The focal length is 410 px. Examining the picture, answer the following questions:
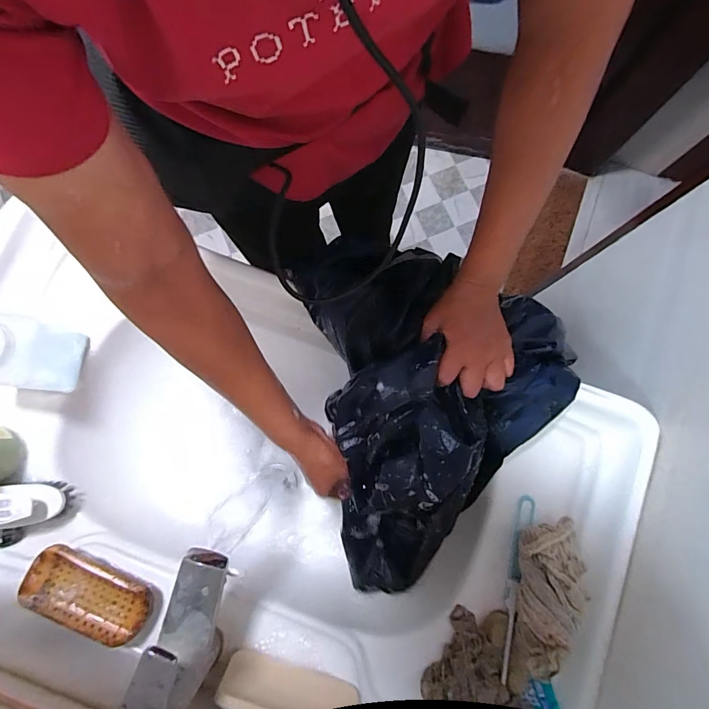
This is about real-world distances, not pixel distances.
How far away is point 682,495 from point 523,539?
171mm

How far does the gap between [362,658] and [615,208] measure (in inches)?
64.06

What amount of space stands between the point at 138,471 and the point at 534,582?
0.50 meters

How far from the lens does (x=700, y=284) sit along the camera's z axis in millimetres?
508

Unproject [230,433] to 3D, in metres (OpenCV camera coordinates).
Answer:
(-0.183, 0.118, 0.605)

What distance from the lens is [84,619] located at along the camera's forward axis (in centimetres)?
40.7

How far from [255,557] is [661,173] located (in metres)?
1.70

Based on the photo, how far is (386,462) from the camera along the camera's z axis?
1.422ft

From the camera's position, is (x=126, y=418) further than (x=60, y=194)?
Yes

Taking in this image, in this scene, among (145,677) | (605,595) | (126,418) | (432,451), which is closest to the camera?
(145,677)

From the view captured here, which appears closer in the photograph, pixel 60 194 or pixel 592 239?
pixel 60 194

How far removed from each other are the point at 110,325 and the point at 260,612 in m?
0.40

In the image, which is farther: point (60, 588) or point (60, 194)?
point (60, 588)

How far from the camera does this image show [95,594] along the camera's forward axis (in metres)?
0.42

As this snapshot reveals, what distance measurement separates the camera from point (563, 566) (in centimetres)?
43.1

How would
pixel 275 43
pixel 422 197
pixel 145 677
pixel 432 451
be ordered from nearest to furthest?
1. pixel 275 43
2. pixel 145 677
3. pixel 432 451
4. pixel 422 197

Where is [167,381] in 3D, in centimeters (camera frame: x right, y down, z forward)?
(-27.0, 4.0, 59.0)

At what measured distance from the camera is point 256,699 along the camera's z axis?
0.39 m

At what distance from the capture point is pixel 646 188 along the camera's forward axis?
1.47m

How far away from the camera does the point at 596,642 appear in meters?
0.43

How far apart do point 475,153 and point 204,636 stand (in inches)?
59.58

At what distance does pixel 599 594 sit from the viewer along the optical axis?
0.45 meters

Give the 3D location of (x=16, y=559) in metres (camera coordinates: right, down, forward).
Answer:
(-0.375, 0.227, 0.450)
